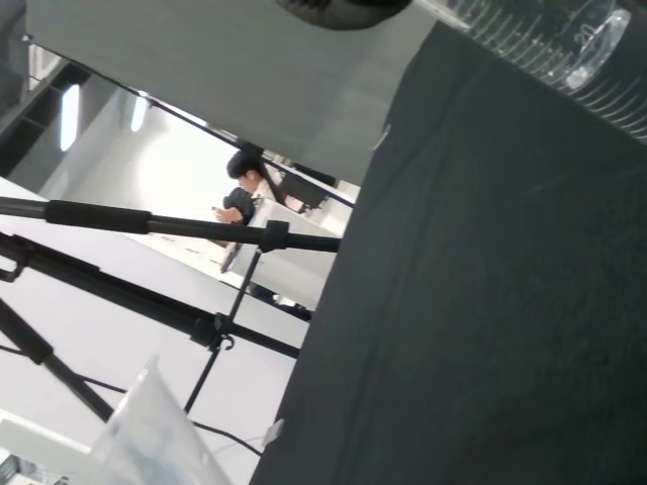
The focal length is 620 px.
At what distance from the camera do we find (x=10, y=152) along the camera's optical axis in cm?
595.4

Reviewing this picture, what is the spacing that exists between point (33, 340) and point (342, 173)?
136.3cm

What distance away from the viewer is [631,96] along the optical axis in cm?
15.0

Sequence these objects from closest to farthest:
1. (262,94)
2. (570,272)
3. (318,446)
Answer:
(570,272) → (318,446) → (262,94)

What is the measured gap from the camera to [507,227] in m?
0.316

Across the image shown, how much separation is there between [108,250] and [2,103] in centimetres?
437.7

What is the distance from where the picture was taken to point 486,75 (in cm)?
48.6

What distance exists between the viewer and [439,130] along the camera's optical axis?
0.545m

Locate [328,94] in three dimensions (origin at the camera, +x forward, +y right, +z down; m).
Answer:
(1.758, 0.005, -0.425)

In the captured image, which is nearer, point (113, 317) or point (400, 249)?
point (400, 249)

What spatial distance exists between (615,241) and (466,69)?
36.4cm

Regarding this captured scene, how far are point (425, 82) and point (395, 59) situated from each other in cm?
95.1

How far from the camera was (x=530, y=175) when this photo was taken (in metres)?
0.321

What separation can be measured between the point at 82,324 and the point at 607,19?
1.977 m

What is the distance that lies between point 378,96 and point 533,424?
5.167ft

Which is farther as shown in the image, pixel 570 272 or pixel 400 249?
pixel 400 249

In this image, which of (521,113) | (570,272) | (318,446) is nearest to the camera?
(570,272)

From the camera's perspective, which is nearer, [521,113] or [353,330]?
[521,113]

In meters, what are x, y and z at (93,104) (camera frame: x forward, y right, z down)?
(6.441, -2.405, -1.442)

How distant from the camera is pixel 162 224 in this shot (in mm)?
775

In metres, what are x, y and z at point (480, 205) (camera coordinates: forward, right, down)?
(0.367, 0.091, -0.023)

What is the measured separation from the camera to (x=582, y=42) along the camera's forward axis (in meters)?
0.147

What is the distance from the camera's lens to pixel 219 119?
196.6cm
